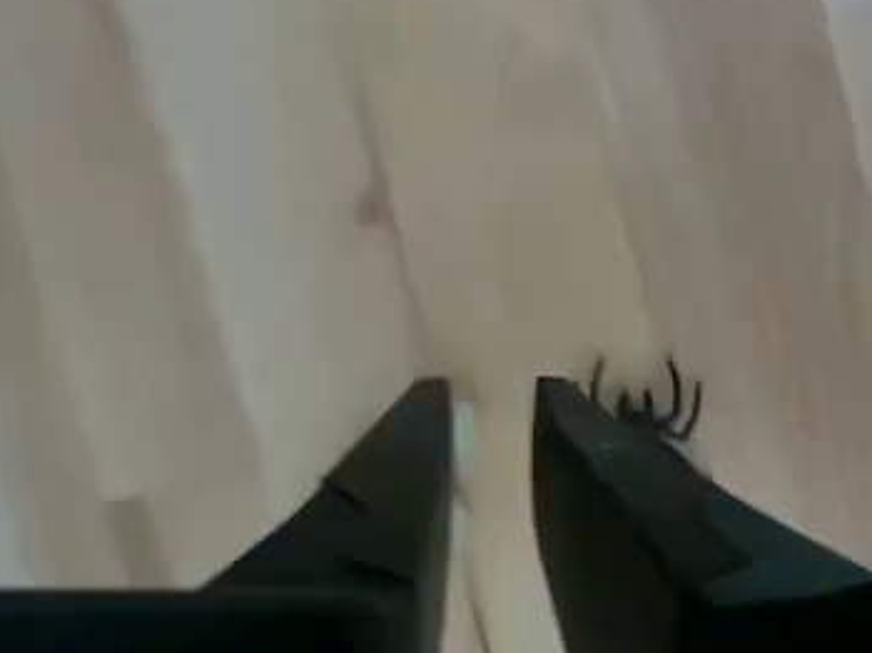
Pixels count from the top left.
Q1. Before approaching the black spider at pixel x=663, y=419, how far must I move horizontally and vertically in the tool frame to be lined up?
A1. right 35 mm, down 24 mm

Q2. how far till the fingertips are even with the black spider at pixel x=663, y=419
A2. around 43 mm

